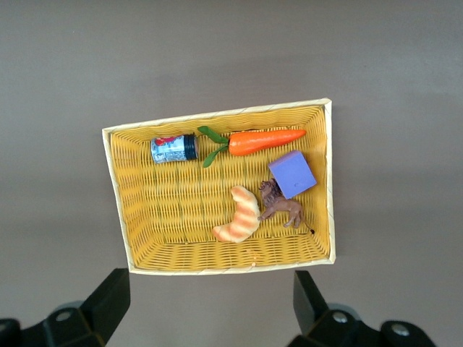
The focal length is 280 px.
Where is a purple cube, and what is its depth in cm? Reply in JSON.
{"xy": [292, 174], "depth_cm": 48.5}
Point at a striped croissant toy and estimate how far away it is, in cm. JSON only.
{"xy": [239, 217], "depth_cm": 53.2}
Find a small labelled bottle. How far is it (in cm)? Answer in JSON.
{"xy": [172, 149], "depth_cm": 49.6}
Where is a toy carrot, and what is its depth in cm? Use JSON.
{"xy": [264, 141], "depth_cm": 50.1}
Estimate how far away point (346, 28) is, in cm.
49.3
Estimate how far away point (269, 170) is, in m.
0.540
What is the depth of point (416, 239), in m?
0.550
